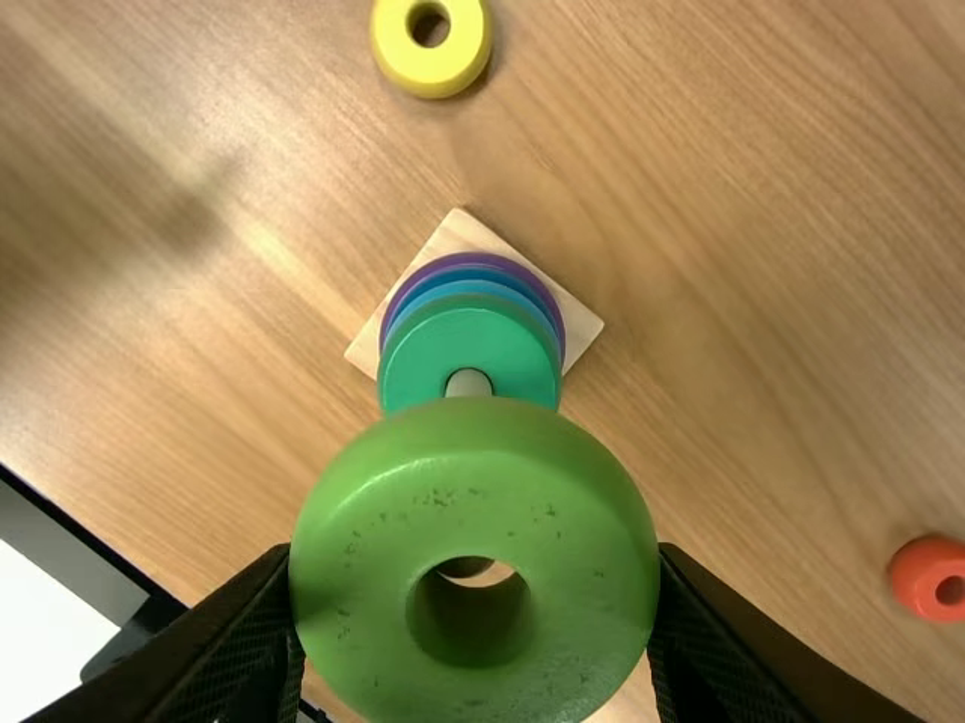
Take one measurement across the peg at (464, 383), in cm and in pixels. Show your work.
Actual size ≈ 1.3 cm
Edges: (447, 383), (490, 383)
Apparent size = 490 - 447 = 43 px
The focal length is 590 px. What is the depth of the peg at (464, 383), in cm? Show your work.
Distance = focal length * actual size / apparent size = 590 * 1.3 / 43 = 17.8 cm
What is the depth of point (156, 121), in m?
0.25
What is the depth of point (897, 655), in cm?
32.4
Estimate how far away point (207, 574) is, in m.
0.31
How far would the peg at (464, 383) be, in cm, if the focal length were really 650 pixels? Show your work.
Distance = focal length * actual size / apparent size = 650 * 1.3 / 43 = 19.7 cm
